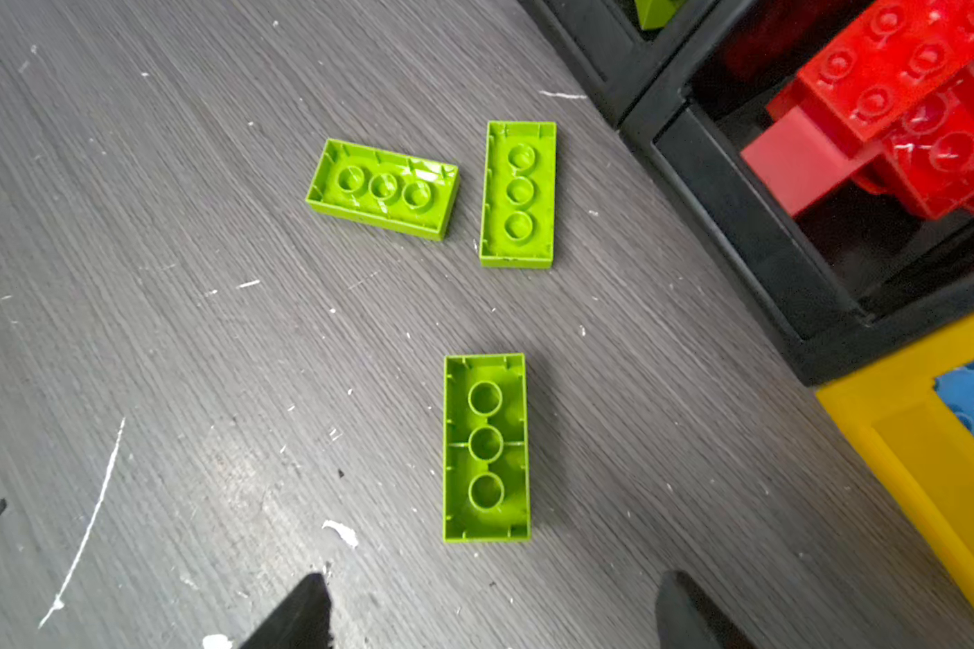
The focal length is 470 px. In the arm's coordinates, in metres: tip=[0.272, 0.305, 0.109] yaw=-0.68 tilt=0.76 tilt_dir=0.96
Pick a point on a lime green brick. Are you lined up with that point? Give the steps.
Lime green brick: at (658, 1)
Going straight down, the gripper lands at: (507, 546)
Offset right in the image ≈ 0.073 m
Offset up in the image ≈ 0.220 m
Image right, in the arm's axes = (cos(yaw), sin(yaw)) = (cos(-0.68), sin(-0.68)) = (0.778, -0.629)
Image up, in the arm's axes = (-sin(yaw), cos(yaw)) = (0.629, 0.778)
Move = offset right × image right + offset up × image up = 0.073 × (0.778, -0.629) + 0.220 × (0.629, 0.778) = (0.195, 0.125) m
New position = tip + move = (0.272, 0.305) + (0.195, 0.125) = (0.467, 0.430) m
Distance to move = √(0.195² + 0.125²) = 0.232 m
Lined up (within 0.02 m)? 0.232 ≥ 0.02, so no
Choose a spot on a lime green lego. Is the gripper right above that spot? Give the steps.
Lime green lego: at (515, 214)
Going straight down, the gripper lands at: (507, 546)
Offset right in the image ≈ 0.005 m
Offset up in the image ≈ 0.126 m
Image right, in the arm's axes = (cos(yaw), sin(yaw)) = (cos(-0.68), sin(-0.68)) = (0.778, -0.629)
Image up, in the arm's axes = (-sin(yaw), cos(yaw)) = (0.629, 0.778)
Move = offset right × image right + offset up × image up = 0.005 × (0.778, -0.629) + 0.126 × (0.629, 0.778) = (0.083, 0.095) m
New position = tip + move = (0.272, 0.305) + (0.083, 0.095) = (0.355, 0.400) m
Distance to move = √(0.083² + 0.095²) = 0.126 m
Lined up (within 0.02 m)? 0.126 ≥ 0.02, so no
